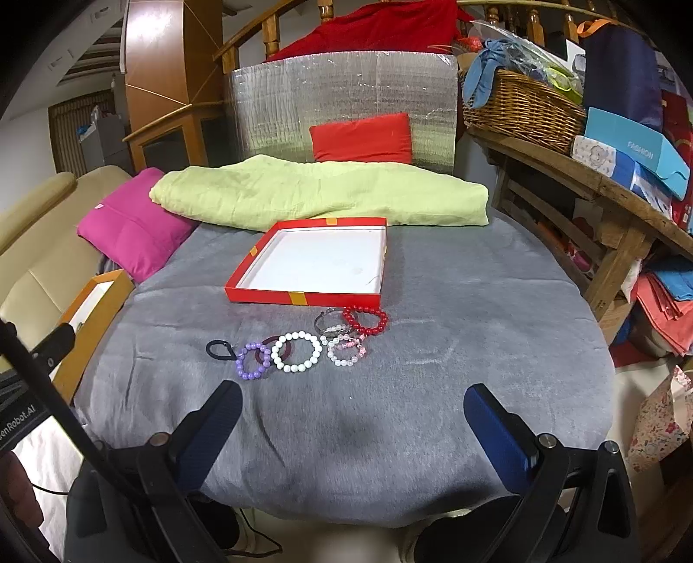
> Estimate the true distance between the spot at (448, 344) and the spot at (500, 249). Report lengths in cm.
approx. 33.1 centimetres
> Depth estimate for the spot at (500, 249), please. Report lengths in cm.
approx. 52.6 centimetres
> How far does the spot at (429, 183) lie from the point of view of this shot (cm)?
approx. 59.9 centimetres
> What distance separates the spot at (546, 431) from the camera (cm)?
approx. 23.9 centimetres
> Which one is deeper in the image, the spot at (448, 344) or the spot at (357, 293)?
the spot at (357, 293)
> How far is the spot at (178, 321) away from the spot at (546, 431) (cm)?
approx. 59.6 centimetres
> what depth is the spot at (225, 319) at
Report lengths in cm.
approx. 40.8 centimetres
